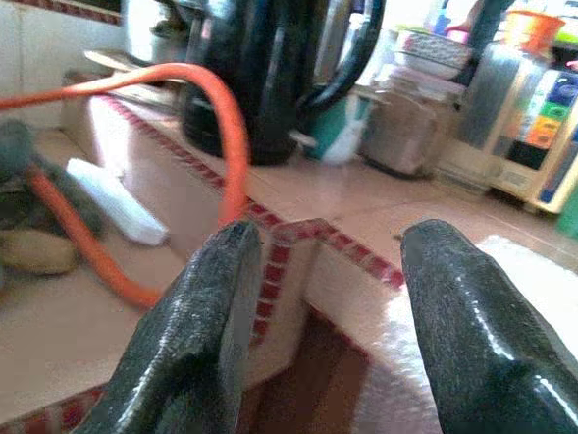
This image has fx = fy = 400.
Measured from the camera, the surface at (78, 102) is 61 centimetres away.
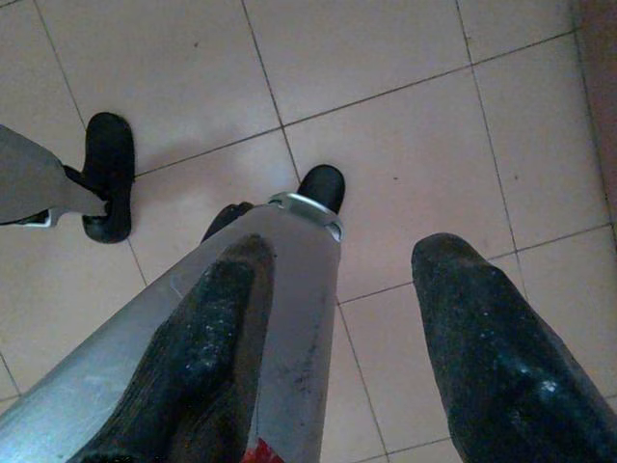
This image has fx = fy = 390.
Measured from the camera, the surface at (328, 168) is 61 centimetres away.
